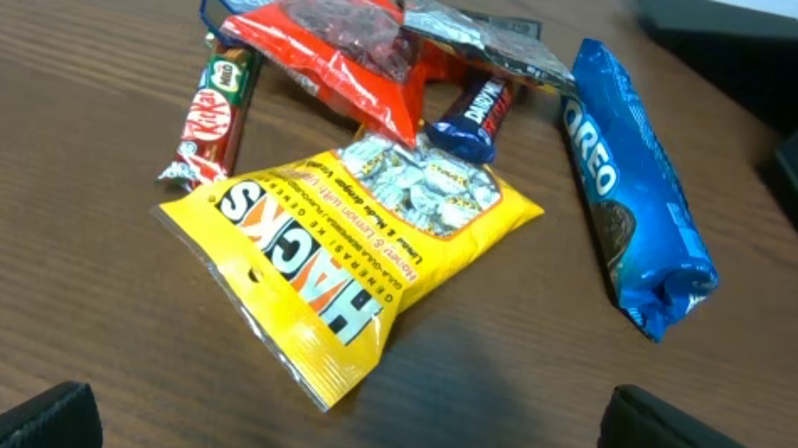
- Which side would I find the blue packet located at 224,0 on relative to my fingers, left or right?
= left
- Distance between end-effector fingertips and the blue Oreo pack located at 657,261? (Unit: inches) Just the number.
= 8.3
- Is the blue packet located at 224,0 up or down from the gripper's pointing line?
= up
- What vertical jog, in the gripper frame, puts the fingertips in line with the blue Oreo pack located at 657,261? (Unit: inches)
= down by 2.1
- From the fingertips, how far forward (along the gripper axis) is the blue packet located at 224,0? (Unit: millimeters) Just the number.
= 270
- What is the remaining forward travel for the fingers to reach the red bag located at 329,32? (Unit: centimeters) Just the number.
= 23.2
